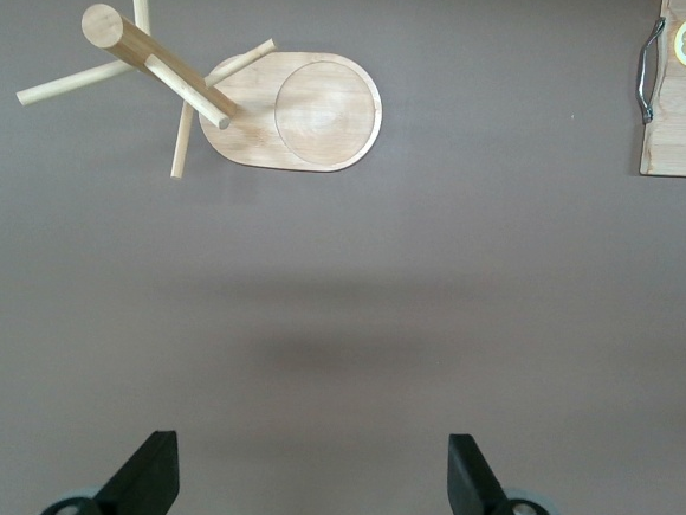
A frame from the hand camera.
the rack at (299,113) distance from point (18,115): 34.7 centimeters
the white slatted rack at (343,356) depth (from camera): not visible
